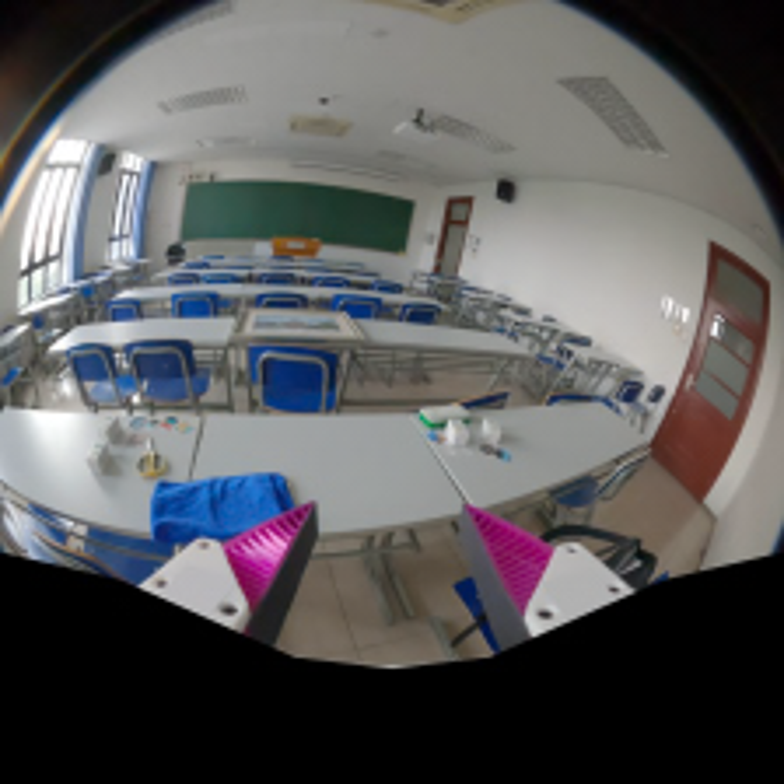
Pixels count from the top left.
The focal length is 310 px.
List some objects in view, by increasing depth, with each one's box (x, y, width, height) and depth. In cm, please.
1. blue towel: [150, 472, 144, 70], 48.4 cm
2. blue chair: [122, 340, 88, 73], 110.5 cm
3. blue chair: [455, 392, 56, 18], 113.1 cm
4. blue chair: [248, 346, 92, 67], 125.0 cm
5. blue chair: [172, 290, 48, 28], 182.9 cm
6. blue chair: [256, 290, 52, 18], 198.9 cm
7. blue chair: [332, 294, 50, 24], 222.2 cm
8. blue chair: [399, 304, 42, 22], 244.9 cm
9. green chalkboard: [182, 182, 231, 70], 618.3 cm
10. brown door: [434, 196, 38, 80], 629.5 cm

